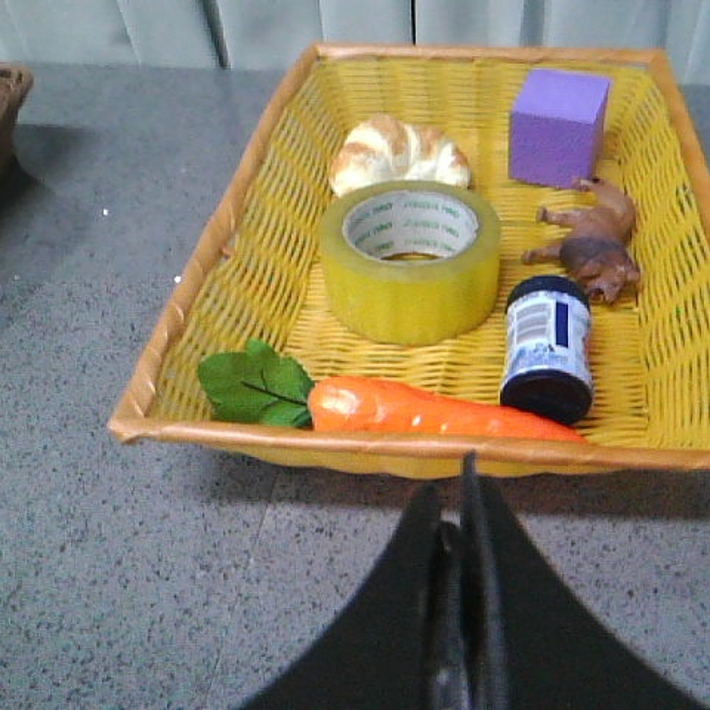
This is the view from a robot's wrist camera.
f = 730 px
distance from fingertips to the green leaf located at (x=256, y=385) = 10.0 in
distance from fingertips to the tape located at (x=410, y=247) = 15.3 in
distance from fingertips to the carrot located at (x=345, y=403) = 9.4 in
